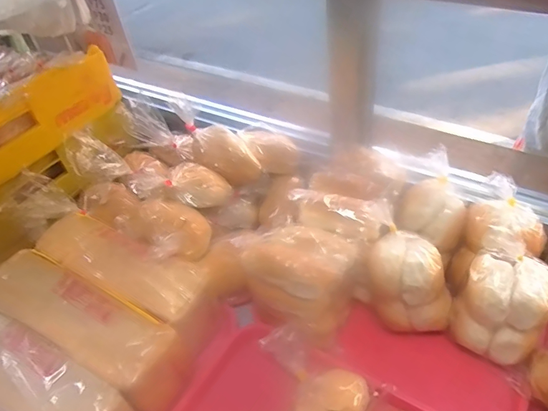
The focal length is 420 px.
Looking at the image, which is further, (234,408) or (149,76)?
(149,76)

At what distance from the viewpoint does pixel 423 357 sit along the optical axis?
2.007ft

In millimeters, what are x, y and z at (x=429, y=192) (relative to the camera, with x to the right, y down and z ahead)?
(235, -19, 623)

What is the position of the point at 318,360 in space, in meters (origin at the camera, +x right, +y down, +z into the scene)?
(0.067, 0.232, 0.629)

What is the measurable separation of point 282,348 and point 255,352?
0.06 meters

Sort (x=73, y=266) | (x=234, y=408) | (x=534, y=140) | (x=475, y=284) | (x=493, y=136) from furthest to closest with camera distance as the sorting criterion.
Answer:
1. (x=493, y=136)
2. (x=534, y=140)
3. (x=73, y=266)
4. (x=234, y=408)
5. (x=475, y=284)

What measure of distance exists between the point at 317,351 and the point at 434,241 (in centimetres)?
24.0

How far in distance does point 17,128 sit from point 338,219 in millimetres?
569

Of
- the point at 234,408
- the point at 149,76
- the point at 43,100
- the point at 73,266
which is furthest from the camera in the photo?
the point at 149,76

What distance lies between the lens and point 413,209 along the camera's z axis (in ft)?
2.04

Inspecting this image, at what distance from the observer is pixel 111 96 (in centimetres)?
90.7

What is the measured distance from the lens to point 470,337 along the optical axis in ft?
1.87

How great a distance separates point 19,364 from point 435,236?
0.58 metres

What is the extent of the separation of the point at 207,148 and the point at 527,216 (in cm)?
51.5

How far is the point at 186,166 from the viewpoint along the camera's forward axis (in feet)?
2.38

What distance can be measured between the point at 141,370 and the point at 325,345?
25.9 cm

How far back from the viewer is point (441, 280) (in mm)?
567

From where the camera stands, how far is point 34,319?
23.37 inches

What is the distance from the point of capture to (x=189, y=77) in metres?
1.15

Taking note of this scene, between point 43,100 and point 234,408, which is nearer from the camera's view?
point 234,408

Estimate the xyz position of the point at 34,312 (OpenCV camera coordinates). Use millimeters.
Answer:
(-327, 147, 601)

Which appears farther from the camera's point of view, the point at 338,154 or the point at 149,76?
the point at 149,76

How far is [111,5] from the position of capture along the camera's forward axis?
89.2 cm
